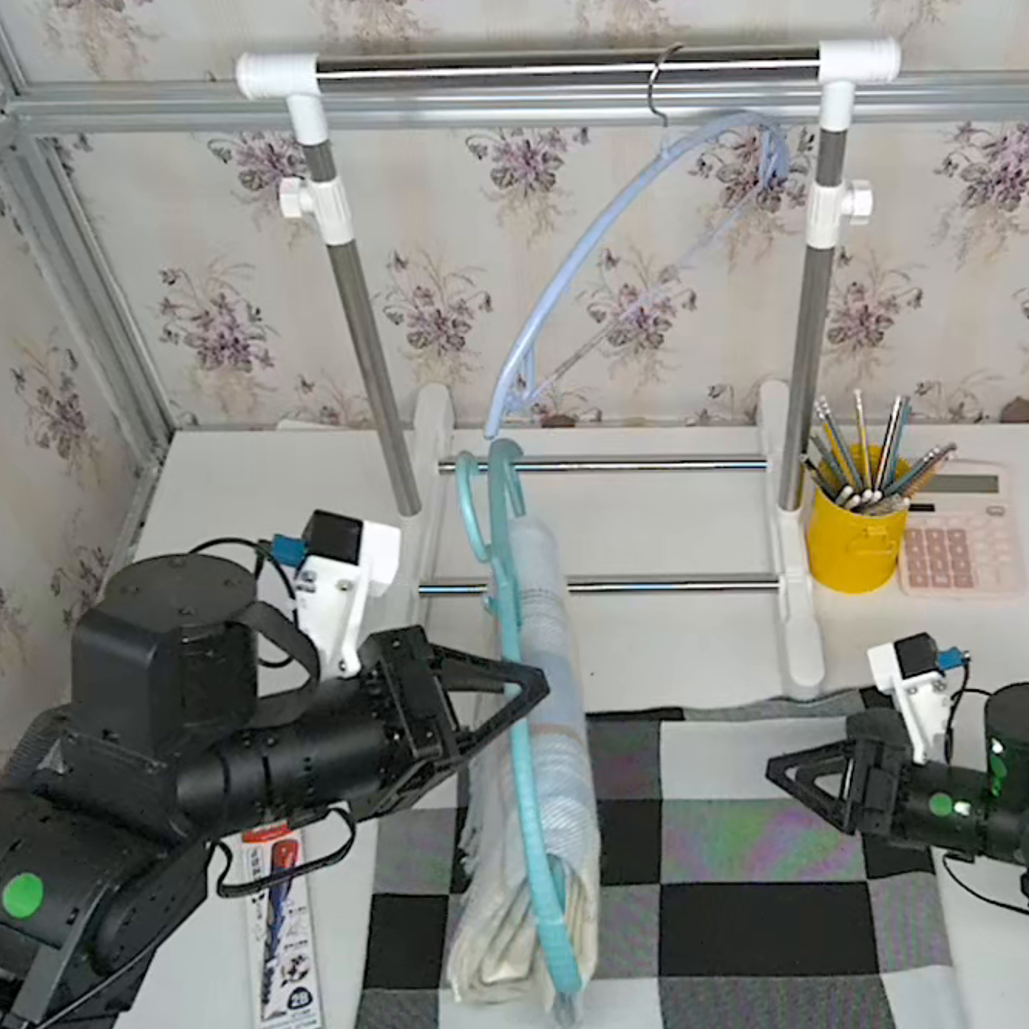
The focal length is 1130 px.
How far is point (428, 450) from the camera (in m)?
1.158
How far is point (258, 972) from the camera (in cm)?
84.2
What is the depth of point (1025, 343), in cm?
120.8
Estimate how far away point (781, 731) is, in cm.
98.0
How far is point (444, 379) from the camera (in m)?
1.217
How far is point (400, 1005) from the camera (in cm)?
83.8
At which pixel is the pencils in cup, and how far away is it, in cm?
(858, 473), 106.5 cm
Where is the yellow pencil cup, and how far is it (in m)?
(847, 550), 1.037 m
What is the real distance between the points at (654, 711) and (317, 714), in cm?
51.7
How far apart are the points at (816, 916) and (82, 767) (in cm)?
59.7
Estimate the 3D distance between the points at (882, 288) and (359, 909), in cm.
76.8
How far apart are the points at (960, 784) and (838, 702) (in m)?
0.255
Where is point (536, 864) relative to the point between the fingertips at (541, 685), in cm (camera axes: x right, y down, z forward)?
0.1, 8.6, -3.1
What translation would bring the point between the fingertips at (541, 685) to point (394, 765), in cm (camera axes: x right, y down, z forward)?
-5.9, 2.5, -8.2
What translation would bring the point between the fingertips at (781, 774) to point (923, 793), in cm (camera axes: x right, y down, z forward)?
8.7, -0.4, -7.6
